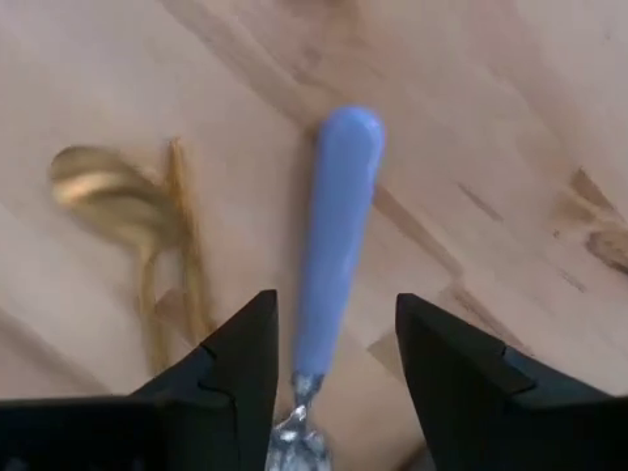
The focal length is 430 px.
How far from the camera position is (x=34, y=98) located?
127 mm

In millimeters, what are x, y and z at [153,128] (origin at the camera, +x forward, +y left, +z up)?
(128, 49, 32)

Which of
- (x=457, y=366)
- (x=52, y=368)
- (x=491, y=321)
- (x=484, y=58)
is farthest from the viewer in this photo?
(x=52, y=368)

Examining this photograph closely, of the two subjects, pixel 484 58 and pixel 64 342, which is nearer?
pixel 484 58

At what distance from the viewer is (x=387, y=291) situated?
0.142 metres

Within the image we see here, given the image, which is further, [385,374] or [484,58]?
[385,374]

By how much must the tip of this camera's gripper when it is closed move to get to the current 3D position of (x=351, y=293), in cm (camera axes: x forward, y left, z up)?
(3.4, -0.3, -0.1)

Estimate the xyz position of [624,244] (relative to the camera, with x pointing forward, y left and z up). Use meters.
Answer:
(0.130, -0.095, -0.003)

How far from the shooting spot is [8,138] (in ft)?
0.433

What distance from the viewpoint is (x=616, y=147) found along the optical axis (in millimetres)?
120

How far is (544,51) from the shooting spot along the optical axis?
4.41 inches

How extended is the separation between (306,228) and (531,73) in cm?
7.7

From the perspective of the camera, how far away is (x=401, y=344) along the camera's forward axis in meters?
0.101

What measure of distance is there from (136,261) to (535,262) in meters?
0.132

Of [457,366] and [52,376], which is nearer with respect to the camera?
[457,366]

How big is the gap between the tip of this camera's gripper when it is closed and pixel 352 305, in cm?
3.6

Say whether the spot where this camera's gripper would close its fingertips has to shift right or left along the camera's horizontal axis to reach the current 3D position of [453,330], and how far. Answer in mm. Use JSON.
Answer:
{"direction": "right", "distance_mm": 18}

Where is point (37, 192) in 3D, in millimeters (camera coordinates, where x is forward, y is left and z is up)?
(138, 92, 14)

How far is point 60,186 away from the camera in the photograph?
12.8 centimetres

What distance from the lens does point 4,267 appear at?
150 mm

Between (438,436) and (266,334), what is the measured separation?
3.9 cm

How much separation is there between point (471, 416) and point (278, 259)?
84 mm

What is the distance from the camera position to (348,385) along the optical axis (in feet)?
0.518

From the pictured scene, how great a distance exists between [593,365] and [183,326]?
145mm

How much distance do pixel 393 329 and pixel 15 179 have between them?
13.6cm

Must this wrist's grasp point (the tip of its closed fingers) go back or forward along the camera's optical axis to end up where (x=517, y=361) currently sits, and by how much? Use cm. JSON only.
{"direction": "back", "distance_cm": 3.9}

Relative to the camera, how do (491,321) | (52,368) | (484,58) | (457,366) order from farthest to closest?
1. (52,368)
2. (491,321)
3. (484,58)
4. (457,366)
